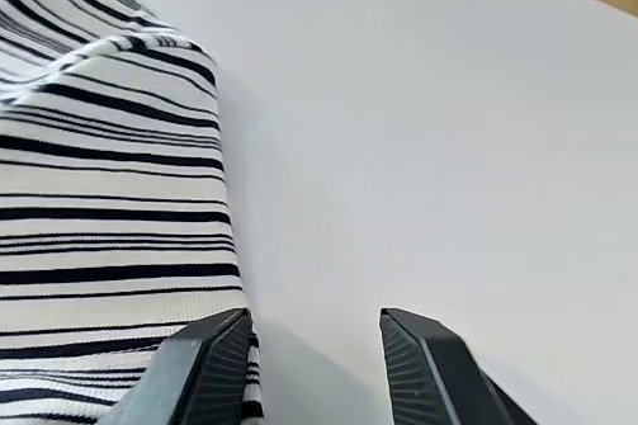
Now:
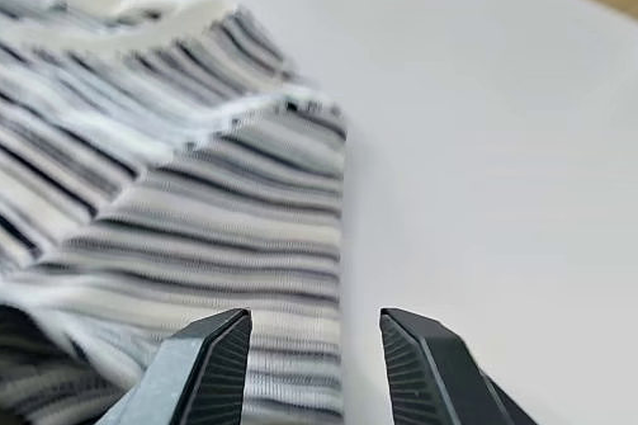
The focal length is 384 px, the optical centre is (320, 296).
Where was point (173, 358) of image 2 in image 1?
on the gripper
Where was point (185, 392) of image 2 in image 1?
on the gripper
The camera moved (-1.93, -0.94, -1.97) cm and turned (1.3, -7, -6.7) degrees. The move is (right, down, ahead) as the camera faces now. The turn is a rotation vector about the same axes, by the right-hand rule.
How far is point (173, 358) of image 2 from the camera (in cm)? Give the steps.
Match in image 1: it moves with the camera, so can't triangulate
Depth by eye ~ 7.1 cm
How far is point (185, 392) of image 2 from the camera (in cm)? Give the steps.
Match in image 1: it moves with the camera, so can't triangulate
Depth by eye ~ 6.3 cm
